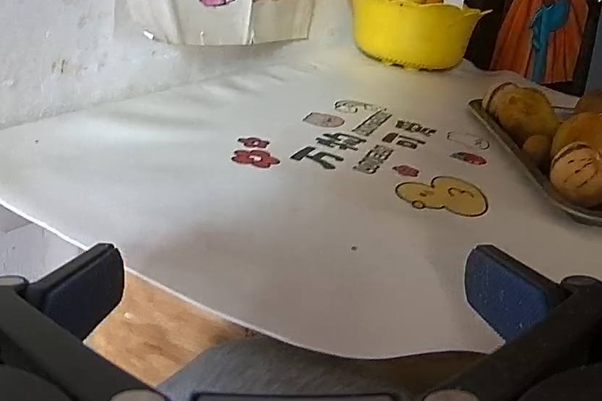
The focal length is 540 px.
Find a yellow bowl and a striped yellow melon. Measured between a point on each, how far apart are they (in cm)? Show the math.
Yellow bowl: at (403, 34), depth ≈ 69.7 cm
Striped yellow melon: at (579, 174), depth ≈ 32.1 cm
Offset across the image ≈ 15.9 cm
Depth offset = 69.7 − 32.1 = 37.6 cm
Total distance = √(offset across the image² + depth offset²) = √(15.9² + 37.6²) = 40.8 cm
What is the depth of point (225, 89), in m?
0.490
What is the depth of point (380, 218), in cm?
28.8
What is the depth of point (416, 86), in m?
0.643
